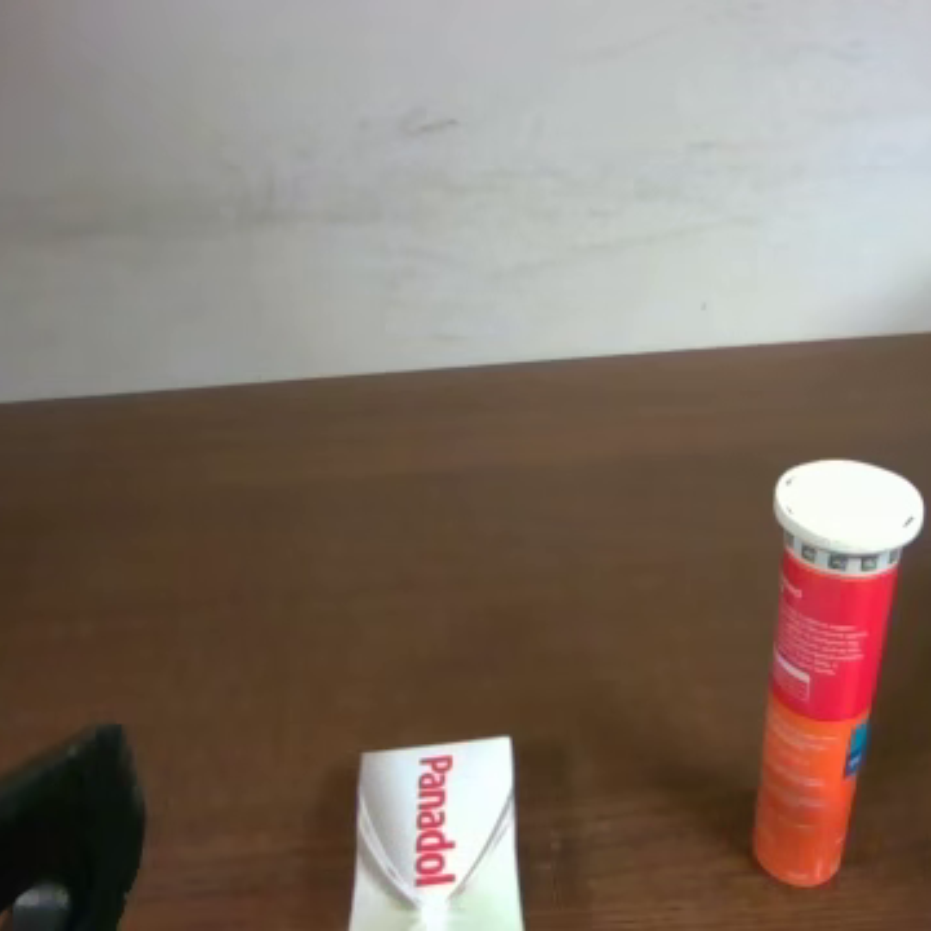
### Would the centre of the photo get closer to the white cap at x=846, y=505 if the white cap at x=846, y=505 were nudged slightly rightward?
No.

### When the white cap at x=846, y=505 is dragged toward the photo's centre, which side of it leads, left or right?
Left.

